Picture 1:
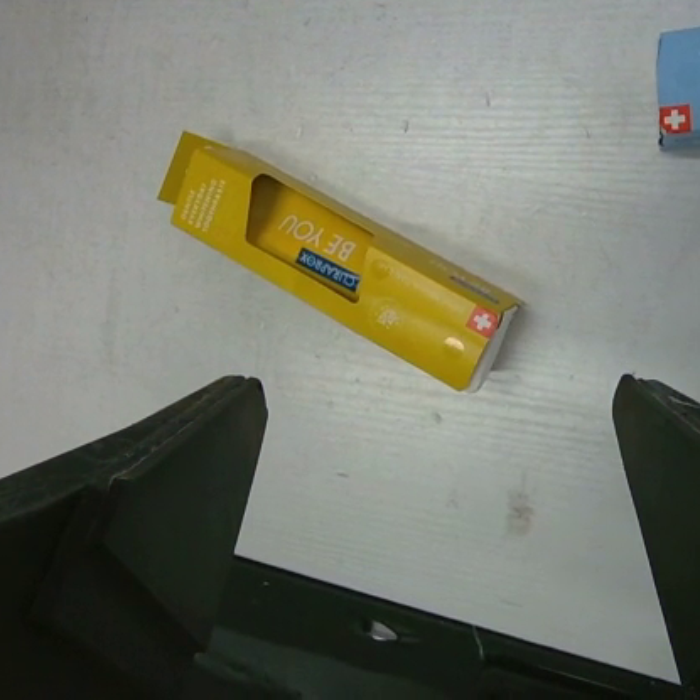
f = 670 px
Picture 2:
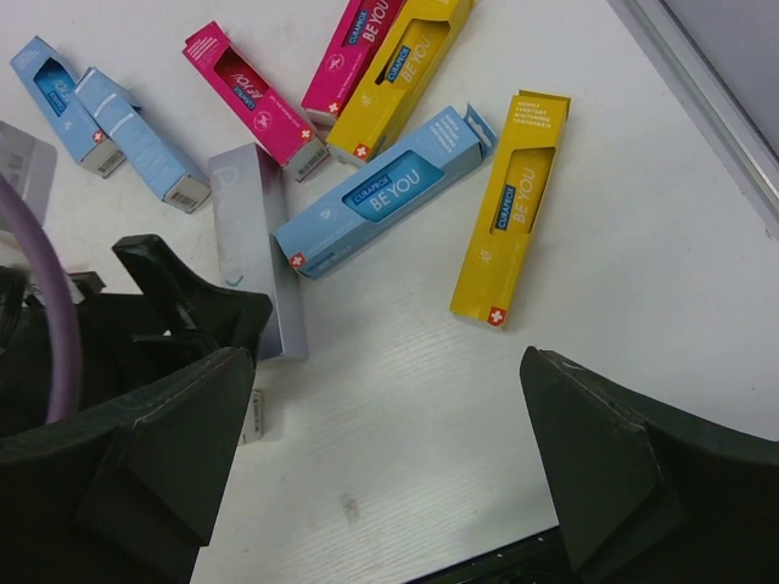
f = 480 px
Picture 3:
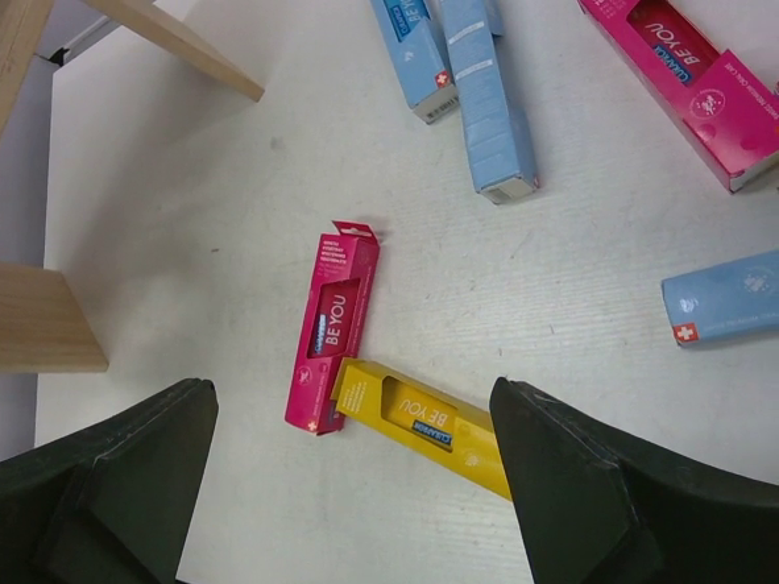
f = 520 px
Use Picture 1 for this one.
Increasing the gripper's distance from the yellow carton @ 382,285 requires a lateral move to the right.
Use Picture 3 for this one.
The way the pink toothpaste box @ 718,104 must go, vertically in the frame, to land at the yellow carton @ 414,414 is down.
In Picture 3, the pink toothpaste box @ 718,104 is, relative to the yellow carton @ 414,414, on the right.
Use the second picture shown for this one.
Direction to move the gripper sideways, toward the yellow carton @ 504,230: right.
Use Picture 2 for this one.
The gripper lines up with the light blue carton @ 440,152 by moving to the right.
